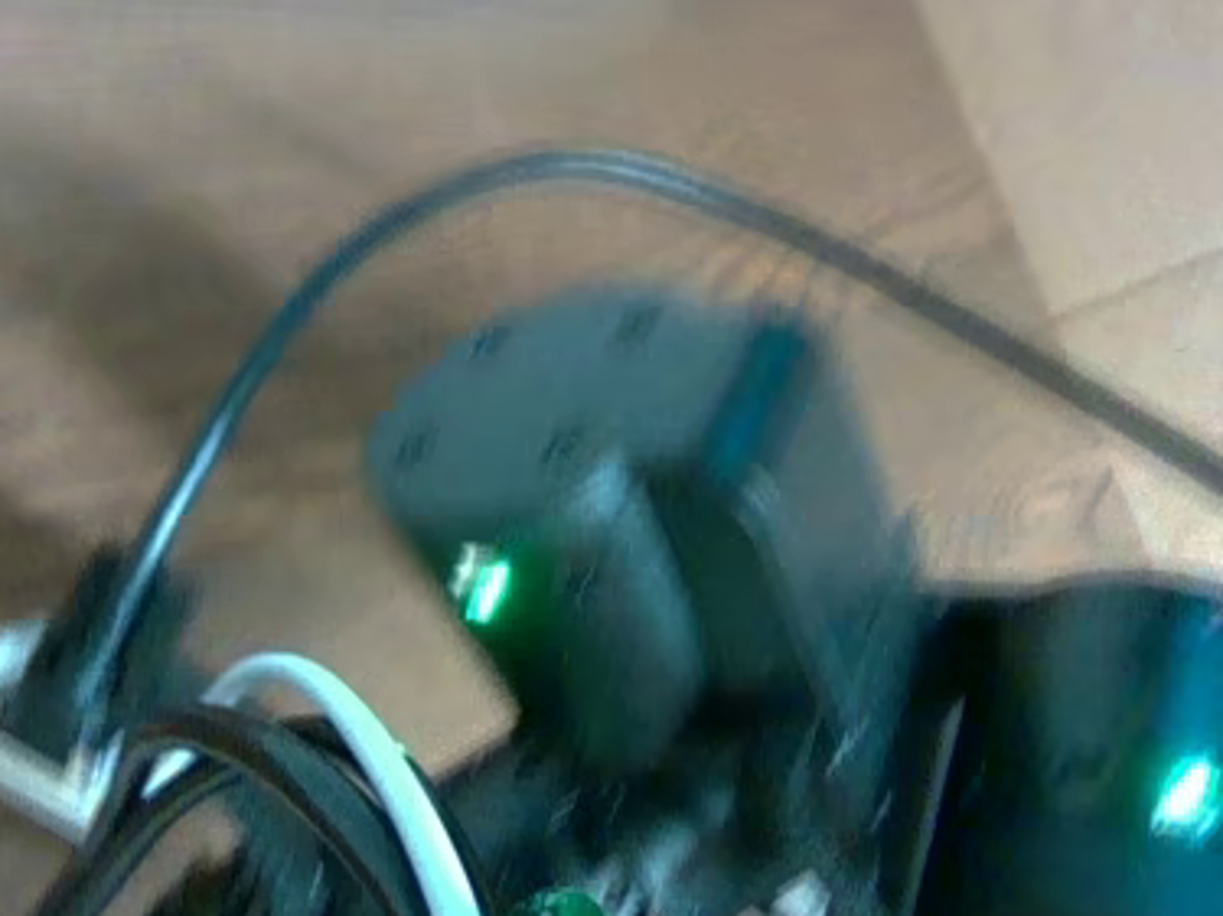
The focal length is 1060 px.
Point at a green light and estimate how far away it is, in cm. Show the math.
Pixel: (1192, 797)
Edges: (1187, 757), (1187, 839)
Apparent size = 839 - 757 = 82 px
Real size: about 1.2 cm
Distance = focal length * real size / apparent size = 1060 * 1.2 / 82 = 15.5 cm
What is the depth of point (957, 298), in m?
0.729
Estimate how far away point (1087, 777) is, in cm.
15.6
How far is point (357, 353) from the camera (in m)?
0.407
